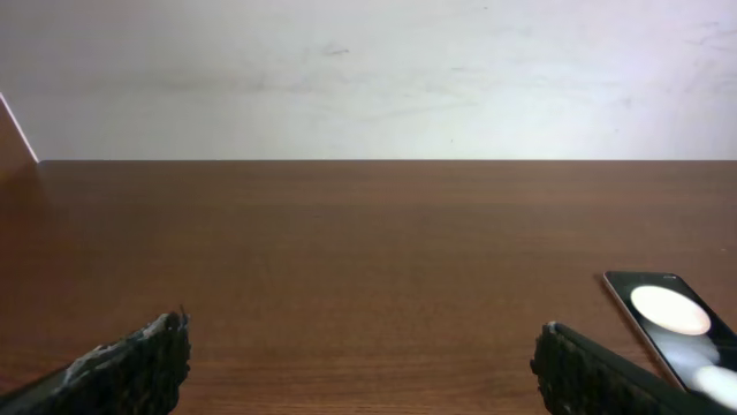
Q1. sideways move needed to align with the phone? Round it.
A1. 10 in right

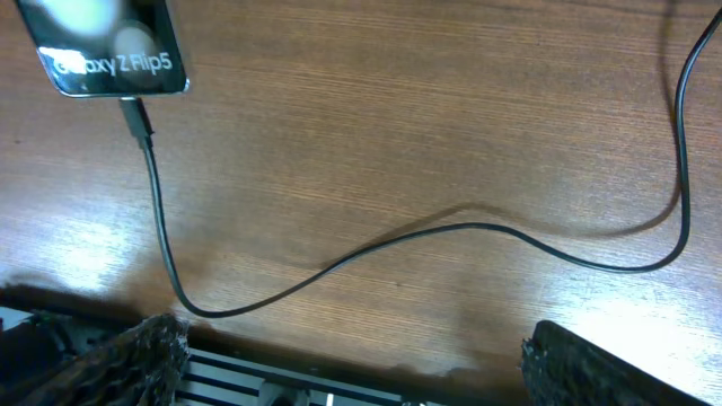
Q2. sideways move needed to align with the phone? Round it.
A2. 4 in left

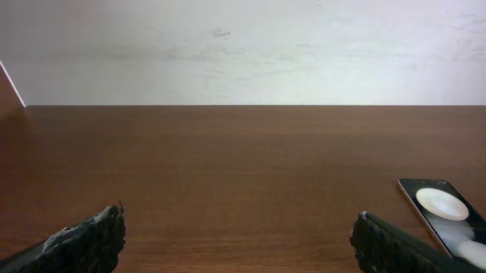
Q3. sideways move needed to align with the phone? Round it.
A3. 10 in right

